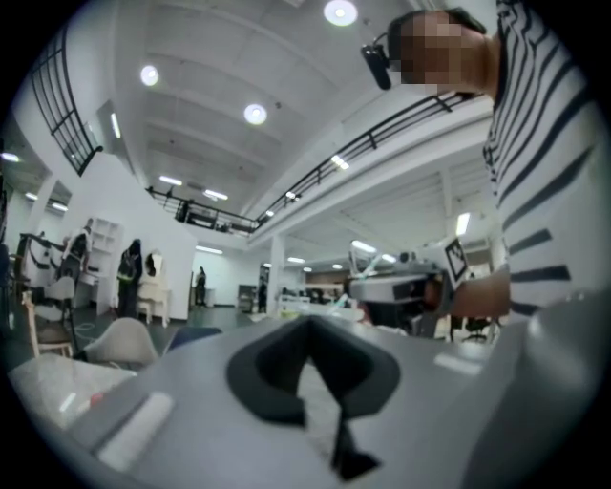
Find the distance between the spot at pixel <306, 199> and the camera. Answer in a sentence.
From where the picture was taken, the spot at pixel <306, 199> is about 2.69 m away.
The spot at pixel <336, 231> is how far from the camera? Answer in a sentence.
The range from the camera to the spot at pixel <336, 231> is 3.93 m.
Need the farther of the spot at pixel <305, 115> and the spot at pixel <195, 166> from the camera. Answer in a sentence.
Looking at the spot at pixel <305, 115> and the spot at pixel <195, 166>, the one further back is the spot at pixel <195, 166>.
So which is further, the spot at pixel <390, 234> or the spot at pixel <345, 239>? Answer in a sentence.
Comparing how far the spot at pixel <390, 234> and the spot at pixel <345, 239> are from the camera, the farther is the spot at pixel <345, 239>.
How far is the spot at pixel <336, 231> from the spot at pixel <306, 199>? Answer in a sentence.
A straight line from the spot at pixel <336, 231> to the spot at pixel <306, 199> would be 1.57 m long.
What's the depth to the spot at pixel <287, 198>? Answer in a sentence.
From the viewpoint of this photo, the spot at pixel <287, 198> is 4.01 m away.
Based on this photo, what's the distance between the spot at pixel <195, 166> and the spot at pixel <390, 234>? Answer in a sentence.
The 3D distance between the spot at pixel <195, 166> and the spot at pixel <390, 234> comes to 8.31 m.
